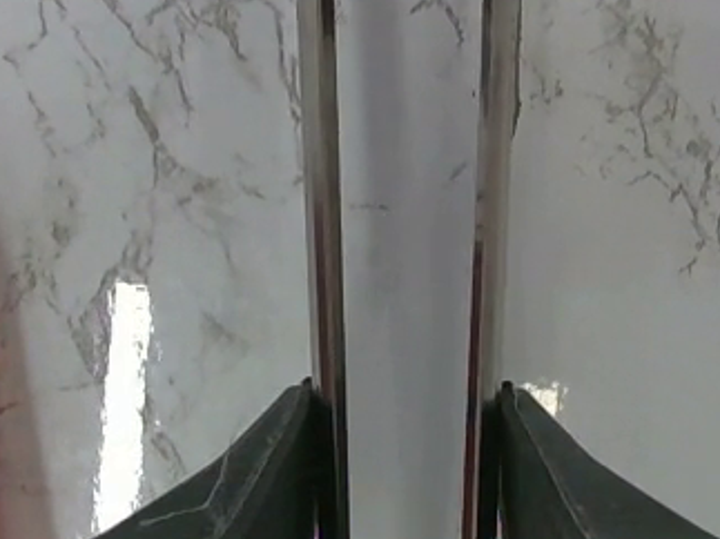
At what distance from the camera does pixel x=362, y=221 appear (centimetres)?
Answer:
16.9 centimetres.
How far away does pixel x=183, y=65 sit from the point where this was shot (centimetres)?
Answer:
16.8 centimetres.
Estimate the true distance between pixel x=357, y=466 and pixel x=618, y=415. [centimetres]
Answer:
5.3 centimetres.
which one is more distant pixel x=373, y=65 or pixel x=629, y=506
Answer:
Pixel x=373, y=65.
